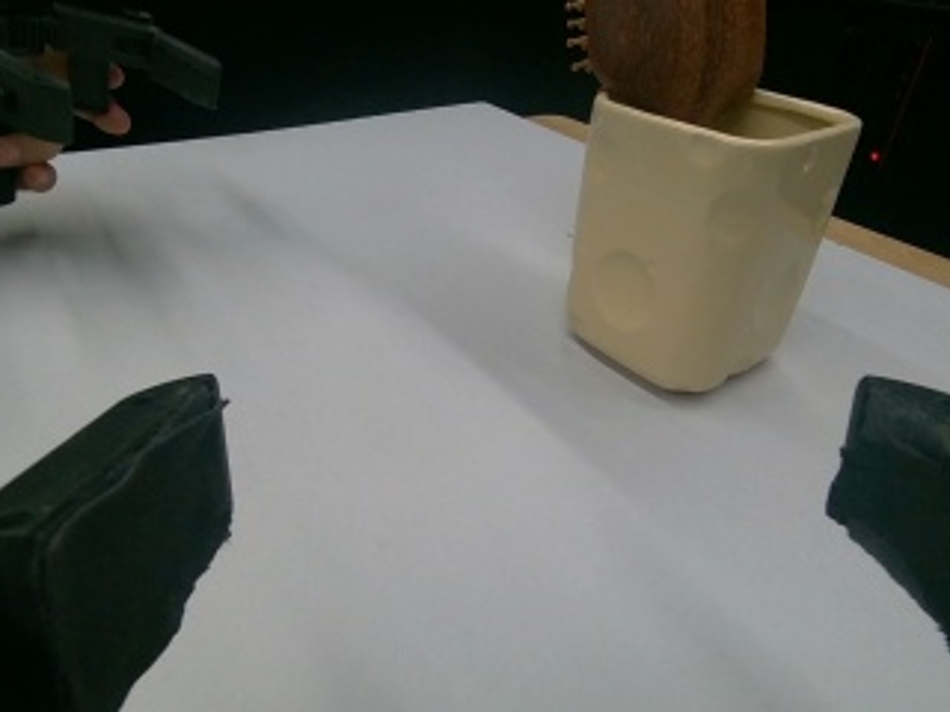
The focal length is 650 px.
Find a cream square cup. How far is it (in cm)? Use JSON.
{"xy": [708, 200], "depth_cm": 22.2}
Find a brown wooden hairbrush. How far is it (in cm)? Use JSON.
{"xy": [672, 51], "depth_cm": 24.0}
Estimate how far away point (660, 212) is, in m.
0.24
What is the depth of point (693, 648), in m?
0.18
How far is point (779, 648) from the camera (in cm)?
18.1
